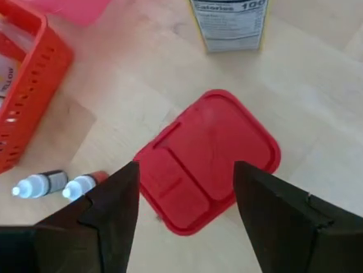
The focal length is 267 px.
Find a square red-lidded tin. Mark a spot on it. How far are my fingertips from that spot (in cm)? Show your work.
Where the fingertips would meet: pixel (187, 172), depth ≈ 10.9 cm
Square red-lidded tin: pixel (212, 153), depth ≈ 12.7 cm
Ahead = object depth - fingertip depth = 12.7 - 10.9 = 1.8 cm
Right of the fingertips ≈ 1.4 cm
Down from the fingertips ≈ -0.6 cm
Distance = sqrt(ahead^2 + right^2 + down^2) = sqrt(1.8^2 + 1.4^2 + (-0.6)^2) = 2.4 cm
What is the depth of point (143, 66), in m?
0.222
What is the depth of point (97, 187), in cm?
8.0
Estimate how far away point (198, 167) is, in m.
0.129
